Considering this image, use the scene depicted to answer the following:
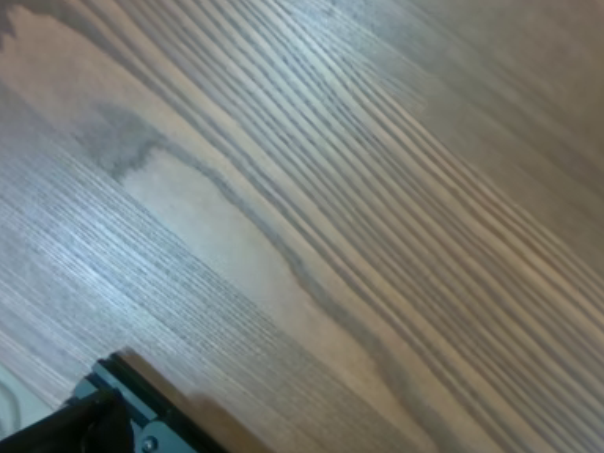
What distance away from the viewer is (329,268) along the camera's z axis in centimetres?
31.6

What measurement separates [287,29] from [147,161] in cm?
12.1

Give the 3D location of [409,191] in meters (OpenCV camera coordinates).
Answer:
(0.066, -0.021, 0.305)

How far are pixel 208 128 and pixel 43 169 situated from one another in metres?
0.113

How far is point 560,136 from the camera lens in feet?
0.935

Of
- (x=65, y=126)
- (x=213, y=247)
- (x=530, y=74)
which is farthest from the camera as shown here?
(x=65, y=126)

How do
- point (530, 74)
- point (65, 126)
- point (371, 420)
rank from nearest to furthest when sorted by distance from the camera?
point (530, 74)
point (371, 420)
point (65, 126)

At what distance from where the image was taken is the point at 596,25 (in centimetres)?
28.0

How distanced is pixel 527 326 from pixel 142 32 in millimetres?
302

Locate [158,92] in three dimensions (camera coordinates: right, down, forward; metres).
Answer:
(-0.089, -0.085, 0.340)

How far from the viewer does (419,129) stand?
30.4 centimetres

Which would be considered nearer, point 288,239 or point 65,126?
point 288,239

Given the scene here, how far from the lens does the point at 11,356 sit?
1.191 feet

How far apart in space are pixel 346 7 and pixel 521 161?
14.2cm

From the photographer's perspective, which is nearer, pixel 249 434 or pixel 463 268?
pixel 463 268

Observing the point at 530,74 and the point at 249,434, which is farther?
the point at 249,434

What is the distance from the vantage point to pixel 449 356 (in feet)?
0.984

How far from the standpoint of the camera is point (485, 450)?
11.62 inches

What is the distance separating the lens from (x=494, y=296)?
294mm

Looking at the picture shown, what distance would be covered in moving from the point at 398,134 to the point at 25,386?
292 mm

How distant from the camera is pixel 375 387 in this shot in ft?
1.018

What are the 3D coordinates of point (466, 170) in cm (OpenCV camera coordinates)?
(9.9, -3.4, 29.7)

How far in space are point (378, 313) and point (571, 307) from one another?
11.7cm
